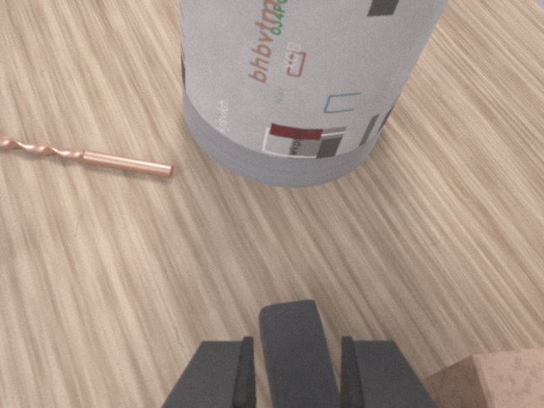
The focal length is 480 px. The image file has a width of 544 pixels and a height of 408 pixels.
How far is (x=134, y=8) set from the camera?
18.0cm

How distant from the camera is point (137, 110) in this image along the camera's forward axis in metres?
0.155

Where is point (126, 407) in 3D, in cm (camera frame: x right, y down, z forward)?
(-3.3, 4.7, 11.0)

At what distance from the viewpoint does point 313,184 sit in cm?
14.8

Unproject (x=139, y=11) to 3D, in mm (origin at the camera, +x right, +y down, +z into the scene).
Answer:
(-49, -72, 180)

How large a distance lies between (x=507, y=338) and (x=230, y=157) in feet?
0.305

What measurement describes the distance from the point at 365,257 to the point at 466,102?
8.1 cm

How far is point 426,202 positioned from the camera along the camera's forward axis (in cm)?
15.2

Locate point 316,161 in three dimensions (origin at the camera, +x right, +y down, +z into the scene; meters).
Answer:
(0.013, -0.012, 0.137)

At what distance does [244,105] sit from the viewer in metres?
0.121

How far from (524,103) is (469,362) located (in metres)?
0.126

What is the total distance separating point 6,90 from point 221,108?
0.075 metres

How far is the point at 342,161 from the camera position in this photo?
143mm

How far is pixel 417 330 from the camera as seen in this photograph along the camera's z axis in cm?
12.9

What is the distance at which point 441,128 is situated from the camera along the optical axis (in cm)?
17.0

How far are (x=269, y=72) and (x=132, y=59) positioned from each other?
77 mm

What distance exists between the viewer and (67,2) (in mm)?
177
